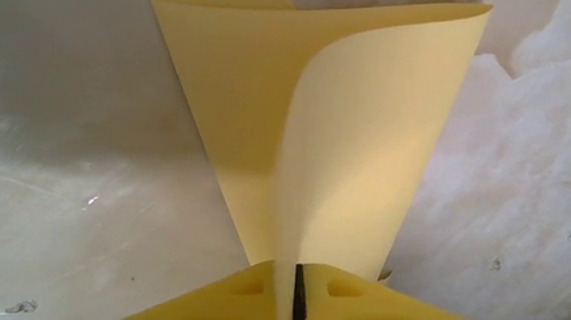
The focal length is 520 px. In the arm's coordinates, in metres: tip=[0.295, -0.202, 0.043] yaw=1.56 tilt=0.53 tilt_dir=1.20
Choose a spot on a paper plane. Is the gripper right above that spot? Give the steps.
Paper plane: at (328, 122)
Going straight down, the gripper lands at: (238, 192)
Gap right in the picture ≈ 0.020 m
Gap up in the picture ≈ 0.014 m
Picture right, in the arm's axes = (cos(yaw), sin(yaw)) = (cos(1.56), sin(1.56)) = (0.011, 1.000)
Picture up, in the arm's axes = (-sin(yaw), cos(yaw)) = (-1.000, 0.011)
Move = gap right × picture right + gap up × picture up = 0.020 × (0.011, 1.000) + 0.014 × (-1.000, 0.011) = (-0.014, 0.020) m
Target = tip + move = (0.295, -0.202) + (-0.014, 0.020) = (0.281, -0.182) m
Distance to move = √((-0.014)² + 0.020²) = 0.024 m
Lined up (within 0.02 m)? 0.024 ≥ 0.02, so no
